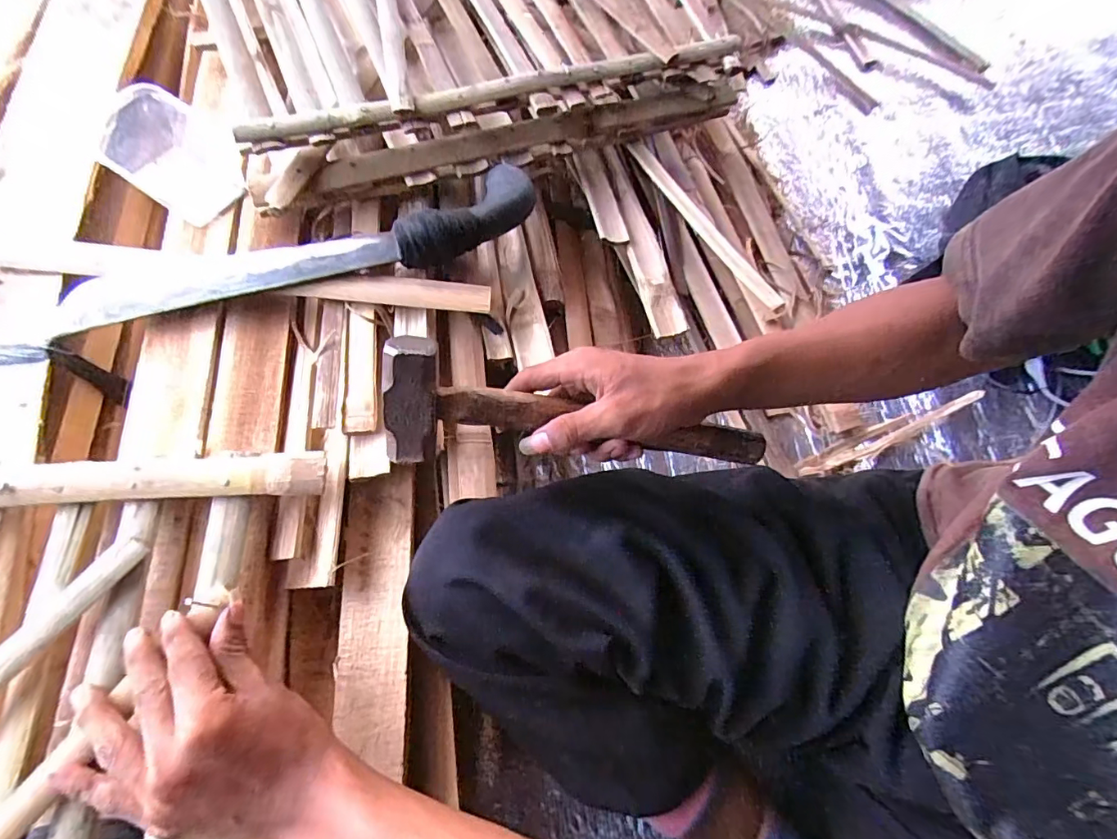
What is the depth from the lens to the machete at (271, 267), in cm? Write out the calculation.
Opposite edges: (49, 338), (537, 198)
Physical size across the view ≈ 43.1 cm
Size in pixels = √((537 - 49)² + (338 - 198)²) = 508 px
Focal length ≈ 490 px
Depth = focal length × physical size / size in pixels = 490 × 43.1 / 508 = 41.6 cm
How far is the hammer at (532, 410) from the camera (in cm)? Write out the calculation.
Opposite edges: (387, 432), (759, 434)
Physical size across the view ≈ 25.6 cm
Size in pixels = √((759 - 387)² + (434 - 432)²) = 372 px
Depth = focal length × physical size / size in pixels = 490 × 25.6 / 372 = 33.7 cm
